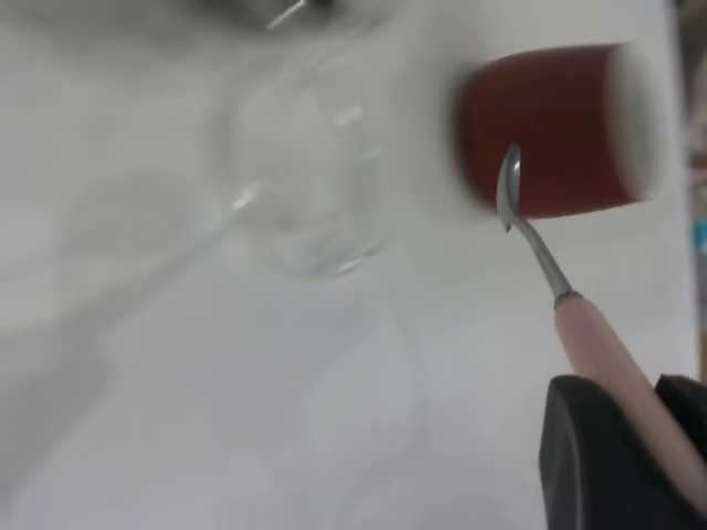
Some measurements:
**Question:** What is the distance between the camera and the point at column 628, row 163 in centimetres? Round it.
**Answer:** By my estimate, the point at column 628, row 163 is 33cm from the camera.

**Question:** If you measured from the camera, how much farther would the point at column 418, row 194 be than the point at column 64, row 296 in centimetres? Round it.
**Answer:** The range offset of the point at column 418, row 194 beyond the point at column 64, row 296 is 15cm.

**Question:** Give the depth of the point at column 348, row 50 relative to the camera. Answer in centimetres. Round it.
**Answer:** Along the camera's viewing axis, the point at column 348, row 50 is 31cm out.

**Question:** From where the camera sits, does the point at column 343, row 192 lie nearer than the point at column 462, row 495? Reply YES or NO.
**Answer:** YES

**Question:** How far is the point at column 241, row 341 from where the picture was taken in centimetres? Round it.
**Answer:** The camera is separated from the point at column 241, row 341 by 25cm.

**Question:** Judging from the image, how far is the point at column 418, row 194 from the point at column 241, row 341 in centimetres? Round it.
**Answer:** The point at column 241, row 341 lies at a distance from the point at column 418, row 194 of about 14cm.

**Question:** Could you tell me how far apart the point at column 64, row 296 and the point at column 343, row 192 really are in centimetres? Round it.
**Answer:** Between the point at column 64, row 296 and the point at column 343, row 192, the distance is 14cm.

**Question:** Give me the direct distance from the point at column 348, row 50 to the point at column 462, row 495. Answer in centimetres. Round it.
**Answer:** Measured point to point, the point at column 348, row 50 and the point at column 462, row 495 are 25cm apart.

